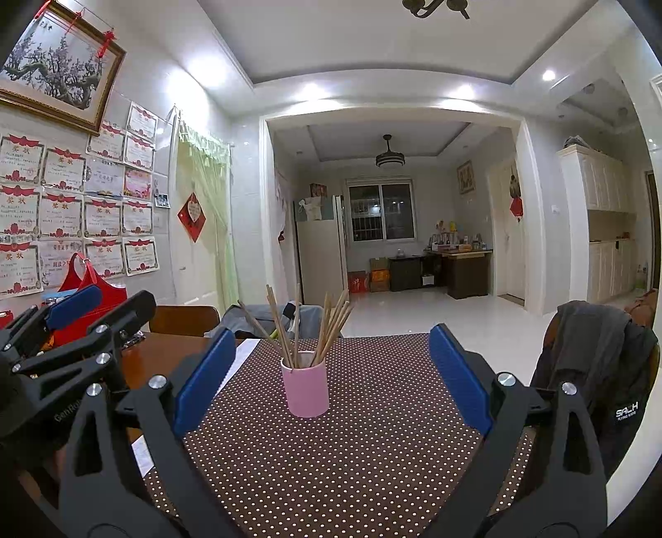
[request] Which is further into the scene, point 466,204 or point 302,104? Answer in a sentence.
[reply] Point 466,204 is more distant.
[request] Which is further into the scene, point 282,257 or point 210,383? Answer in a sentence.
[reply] Point 282,257 is more distant.
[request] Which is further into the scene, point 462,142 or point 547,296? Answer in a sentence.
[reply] Point 462,142 is more distant.
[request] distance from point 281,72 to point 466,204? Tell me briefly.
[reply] Around 12.6 feet, point to point.
